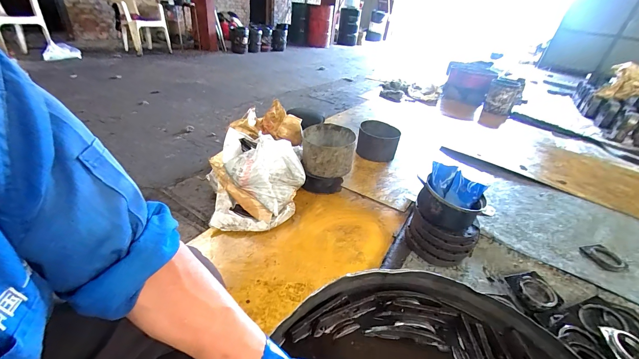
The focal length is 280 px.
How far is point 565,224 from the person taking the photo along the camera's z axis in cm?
142.9

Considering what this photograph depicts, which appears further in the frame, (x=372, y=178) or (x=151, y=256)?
(x=372, y=178)

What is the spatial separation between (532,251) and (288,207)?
3.679ft

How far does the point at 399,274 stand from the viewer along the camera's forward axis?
58.3 cm

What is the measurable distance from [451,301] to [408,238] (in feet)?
2.00

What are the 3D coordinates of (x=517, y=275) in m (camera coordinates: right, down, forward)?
(0.772, 0.372, 1.077)

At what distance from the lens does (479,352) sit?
1.564 feet

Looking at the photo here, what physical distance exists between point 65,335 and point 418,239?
1.07 m

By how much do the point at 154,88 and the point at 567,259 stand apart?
3.06 metres

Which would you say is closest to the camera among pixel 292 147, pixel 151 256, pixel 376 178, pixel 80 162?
pixel 80 162

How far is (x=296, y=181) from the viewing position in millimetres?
1398

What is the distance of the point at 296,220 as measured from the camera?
1.34 meters

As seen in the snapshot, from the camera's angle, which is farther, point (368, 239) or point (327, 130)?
point (327, 130)

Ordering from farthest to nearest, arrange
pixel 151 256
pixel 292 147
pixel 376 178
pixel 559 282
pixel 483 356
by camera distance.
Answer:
pixel 376 178 > pixel 292 147 > pixel 559 282 > pixel 483 356 > pixel 151 256

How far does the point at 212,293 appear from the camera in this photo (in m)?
0.35

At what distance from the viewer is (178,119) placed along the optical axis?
2.03 meters

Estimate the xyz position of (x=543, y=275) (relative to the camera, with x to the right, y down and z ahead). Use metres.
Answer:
(0.877, 0.376, 1.081)

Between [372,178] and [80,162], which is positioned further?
[372,178]

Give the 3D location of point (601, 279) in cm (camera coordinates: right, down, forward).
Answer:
(114.9, 40.8, 112.8)

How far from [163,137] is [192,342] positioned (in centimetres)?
179.0

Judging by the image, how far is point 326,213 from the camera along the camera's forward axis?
1.39 m

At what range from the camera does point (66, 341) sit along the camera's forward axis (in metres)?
0.35

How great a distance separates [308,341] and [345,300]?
0.10 metres
